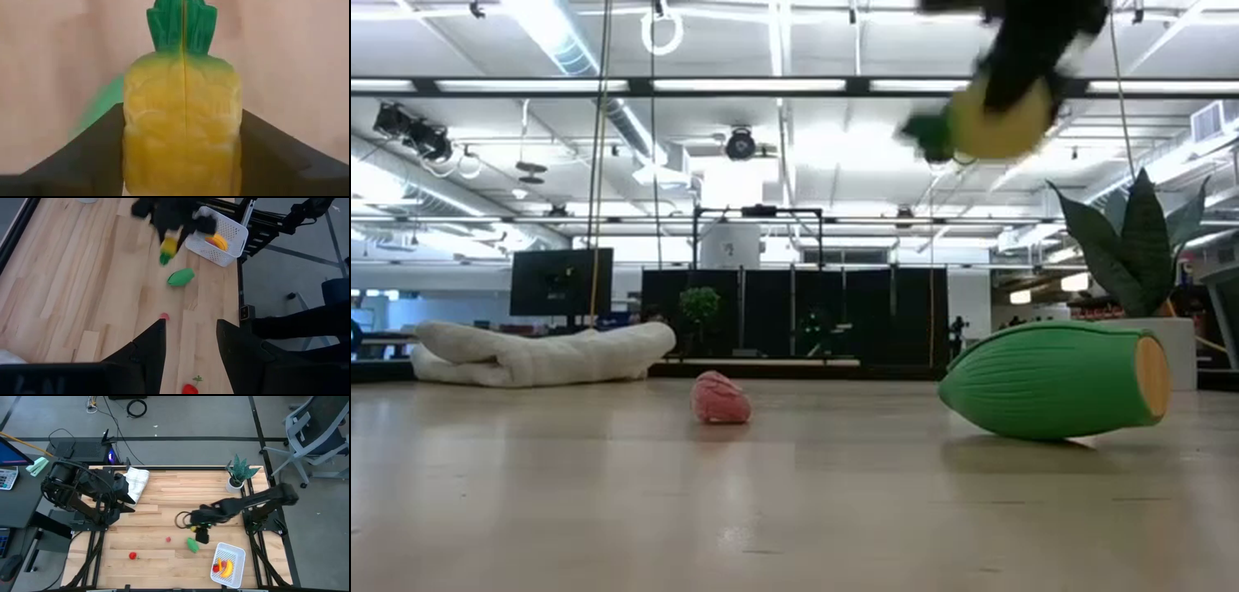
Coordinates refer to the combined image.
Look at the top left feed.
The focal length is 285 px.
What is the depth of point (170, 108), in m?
0.09
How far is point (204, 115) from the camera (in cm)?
8.4
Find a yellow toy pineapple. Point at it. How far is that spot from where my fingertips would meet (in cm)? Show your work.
Where the fingertips would meet: at (177, 112), depth ≈ 10.9 cm
Yellow toy pineapple: at (182, 136), depth ≈ 8.4 cm
Ahead = object depth - fingertip depth = 8.4 - 10.9 = -2.5 cm
Right of the fingertips ≈ -0.1 cm
Down from the fingertips ≈ 0.3 cm
Straight-line distance = √(ahead² + right² + down²) = √((-2.5)² + (-0.1)² + 0.3²) = 2.5 cm
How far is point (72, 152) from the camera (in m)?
0.07
